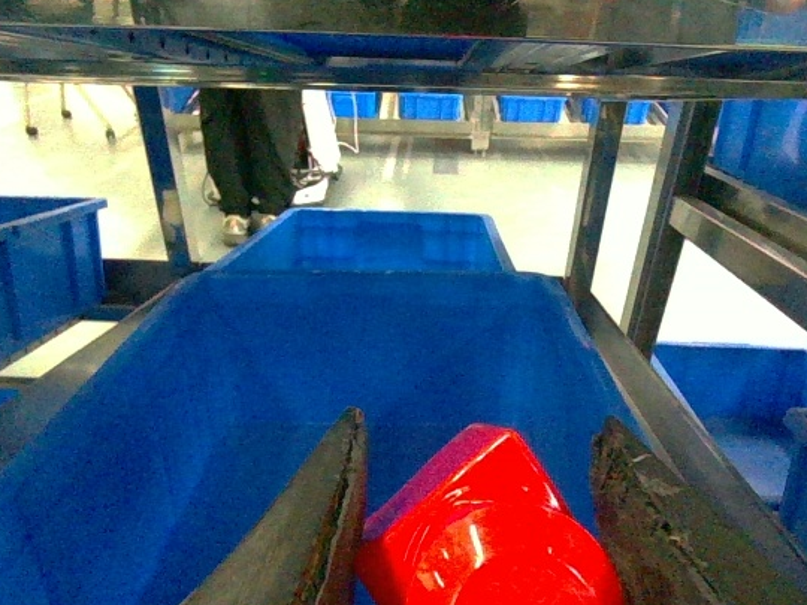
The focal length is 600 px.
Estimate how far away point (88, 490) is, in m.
0.345
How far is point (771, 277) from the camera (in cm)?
64.8
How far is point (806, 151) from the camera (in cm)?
68.7
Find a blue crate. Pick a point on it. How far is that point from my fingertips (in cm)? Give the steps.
Where the fingertips would meet: pixel (469, 438), depth: about 10.1 cm
Blue crate: pixel (307, 238), depth: about 100.5 cm
Ahead = object depth - fingertip depth = 100.5 - 10.1 = 90.4 cm
Right of the fingertips: about -19.1 cm
Down from the fingertips: about -13.1 cm
Distance = sqrt(ahead^2 + right^2 + down^2) = sqrt(90.4^2 + (-19.1)^2 + (-13.1)^2) = 93.3 cm
